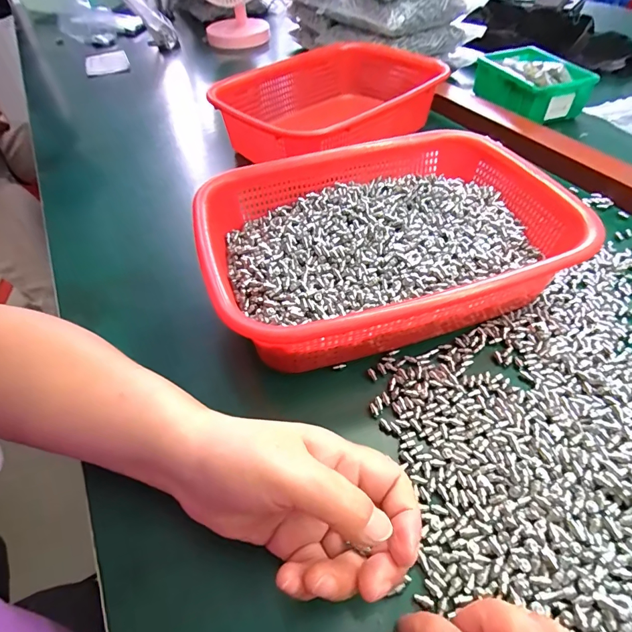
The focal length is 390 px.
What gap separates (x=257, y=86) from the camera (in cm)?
53.7

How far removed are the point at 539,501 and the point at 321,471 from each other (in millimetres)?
137

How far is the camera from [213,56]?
0.847m

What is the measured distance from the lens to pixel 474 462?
0.243 m

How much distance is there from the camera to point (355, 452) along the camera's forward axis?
0.201 m

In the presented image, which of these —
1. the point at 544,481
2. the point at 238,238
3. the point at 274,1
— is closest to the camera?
the point at 544,481

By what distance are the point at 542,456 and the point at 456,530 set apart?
0.239ft

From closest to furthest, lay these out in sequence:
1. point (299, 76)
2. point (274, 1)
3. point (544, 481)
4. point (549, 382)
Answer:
point (544, 481)
point (549, 382)
point (299, 76)
point (274, 1)

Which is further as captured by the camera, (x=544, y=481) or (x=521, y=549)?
(x=544, y=481)

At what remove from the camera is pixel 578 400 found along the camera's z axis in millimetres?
267

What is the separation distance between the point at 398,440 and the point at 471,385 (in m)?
0.069

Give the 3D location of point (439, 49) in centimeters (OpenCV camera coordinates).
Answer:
(20.4, -44.2, 64.8)

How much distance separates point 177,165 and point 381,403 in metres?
0.403

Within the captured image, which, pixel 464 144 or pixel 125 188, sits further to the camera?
pixel 125 188

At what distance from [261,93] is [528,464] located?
545mm

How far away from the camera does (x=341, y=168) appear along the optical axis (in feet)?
1.259

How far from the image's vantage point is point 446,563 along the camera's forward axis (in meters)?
0.209

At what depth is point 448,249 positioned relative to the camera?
317 millimetres

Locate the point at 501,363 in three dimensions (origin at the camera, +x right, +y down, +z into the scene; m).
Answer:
(0.139, 0.035, 0.294)

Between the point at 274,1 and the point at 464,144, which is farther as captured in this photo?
the point at 274,1

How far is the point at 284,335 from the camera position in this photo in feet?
0.749

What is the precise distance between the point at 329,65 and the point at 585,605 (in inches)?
25.99

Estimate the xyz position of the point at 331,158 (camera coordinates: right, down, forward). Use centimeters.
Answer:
(1.4, -15.2, 37.6)
